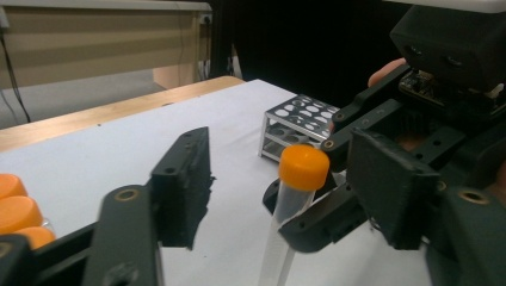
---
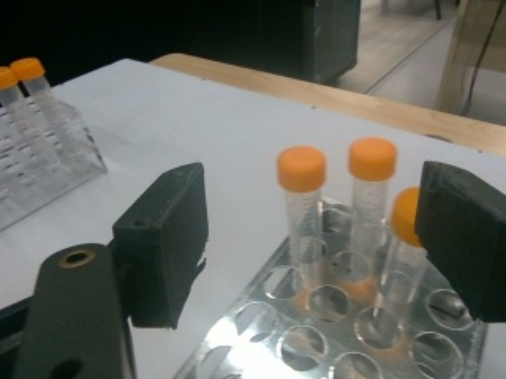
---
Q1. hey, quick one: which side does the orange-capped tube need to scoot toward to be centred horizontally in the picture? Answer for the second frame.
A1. left

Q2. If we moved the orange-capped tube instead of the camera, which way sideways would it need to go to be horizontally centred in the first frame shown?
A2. right

